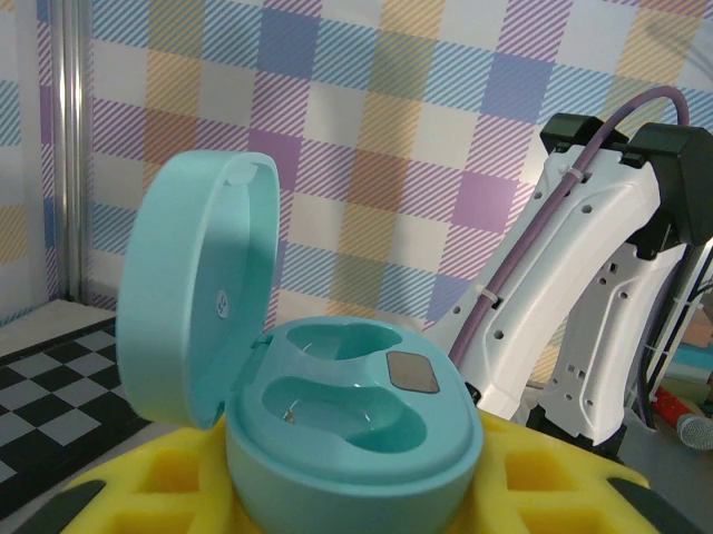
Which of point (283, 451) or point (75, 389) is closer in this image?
point (283, 451)

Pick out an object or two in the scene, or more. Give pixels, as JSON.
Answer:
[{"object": "charging case", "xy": [345, 434]}]

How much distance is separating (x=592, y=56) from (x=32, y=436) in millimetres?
838

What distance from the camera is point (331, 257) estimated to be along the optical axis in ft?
2.495

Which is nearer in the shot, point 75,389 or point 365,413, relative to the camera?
point 365,413

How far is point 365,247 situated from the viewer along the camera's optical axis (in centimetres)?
75.0

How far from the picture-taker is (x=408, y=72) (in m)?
0.664

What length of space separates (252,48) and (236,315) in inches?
27.13

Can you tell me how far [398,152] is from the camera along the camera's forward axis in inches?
27.56

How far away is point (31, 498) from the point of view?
395 millimetres

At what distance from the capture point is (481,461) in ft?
0.218

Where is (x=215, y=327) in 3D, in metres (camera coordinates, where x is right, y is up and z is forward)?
(-0.025, -0.011, 0.081)

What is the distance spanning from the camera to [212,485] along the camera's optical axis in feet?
0.202

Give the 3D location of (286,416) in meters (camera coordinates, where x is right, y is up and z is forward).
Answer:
(-0.010, -0.024, 0.071)

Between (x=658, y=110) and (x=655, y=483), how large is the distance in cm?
53.1

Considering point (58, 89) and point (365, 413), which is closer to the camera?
point (365, 413)

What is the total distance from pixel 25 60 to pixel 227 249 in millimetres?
765

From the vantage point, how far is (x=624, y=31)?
62.0cm
